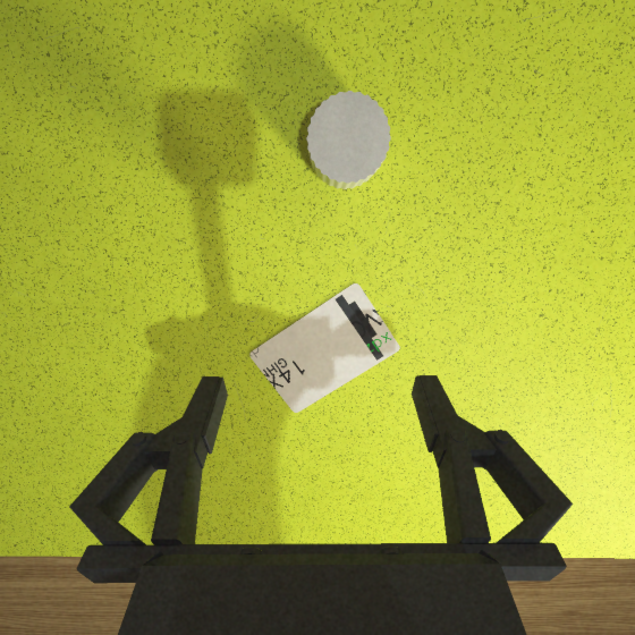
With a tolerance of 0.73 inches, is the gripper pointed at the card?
no
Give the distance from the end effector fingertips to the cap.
4.7 inches
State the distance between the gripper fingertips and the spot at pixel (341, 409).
3.7 inches
